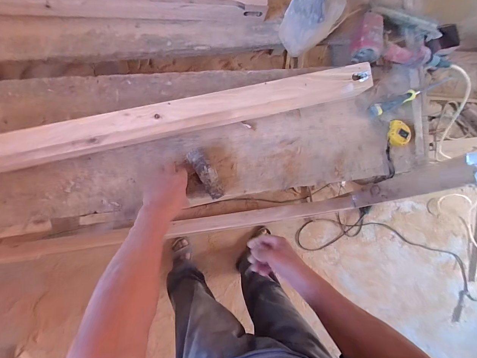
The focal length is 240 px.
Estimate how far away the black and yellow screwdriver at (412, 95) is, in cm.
64.2
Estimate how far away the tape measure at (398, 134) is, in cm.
64.0
